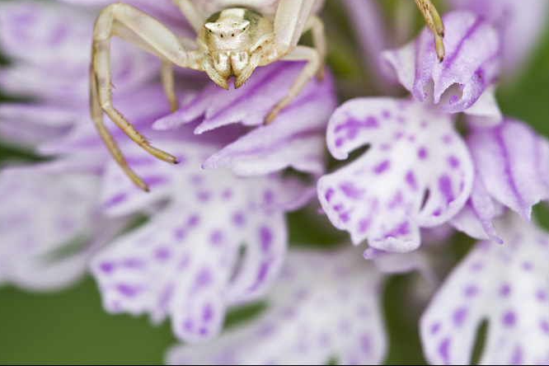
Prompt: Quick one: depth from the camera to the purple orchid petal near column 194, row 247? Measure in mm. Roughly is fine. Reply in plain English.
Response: Maybe 63 mm.

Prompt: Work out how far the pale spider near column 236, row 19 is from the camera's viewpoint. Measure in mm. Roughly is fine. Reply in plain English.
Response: The depth is 56 mm.

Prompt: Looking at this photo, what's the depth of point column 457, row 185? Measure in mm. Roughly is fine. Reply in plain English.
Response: It's 58 mm away.

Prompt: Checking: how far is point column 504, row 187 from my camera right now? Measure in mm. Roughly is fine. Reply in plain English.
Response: Approximately 58 mm.

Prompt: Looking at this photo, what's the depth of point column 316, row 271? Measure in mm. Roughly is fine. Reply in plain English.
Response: Around 65 mm.

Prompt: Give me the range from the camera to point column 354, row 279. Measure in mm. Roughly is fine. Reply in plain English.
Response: The camera is 65 mm from point column 354, row 279.

